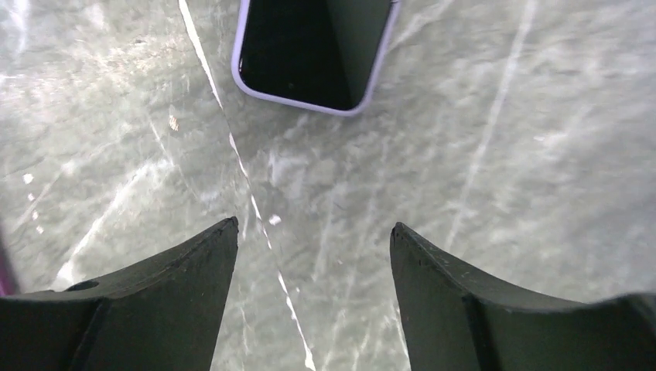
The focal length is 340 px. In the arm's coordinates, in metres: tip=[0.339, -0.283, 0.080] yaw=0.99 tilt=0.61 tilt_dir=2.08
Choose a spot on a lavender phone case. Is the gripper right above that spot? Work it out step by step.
Lavender phone case: at (267, 97)
Where the gripper would land: (286, 182)
Gap right in the image ≈ -0.010 m
Gap up in the image ≈ 0.052 m
Image right, in the arm's axes = (cos(yaw), sin(yaw)) = (cos(0.99), sin(0.99)) = (0.549, 0.836)
Image up, in the arm's axes = (-sin(yaw), cos(yaw)) = (-0.836, 0.549)
Move = gap right × image right + gap up × image up = -0.010 × (0.549, 0.836) + 0.052 × (-0.836, 0.549) = (-0.049, 0.020) m
Target = tip + move = (0.339, -0.283) + (-0.049, 0.020) = (0.290, -0.263) m
Length of the move = √((-0.049)² + 0.020²) = 0.053 m
Lined up (within 0.02 m)? 0.053 ≥ 0.02, so no
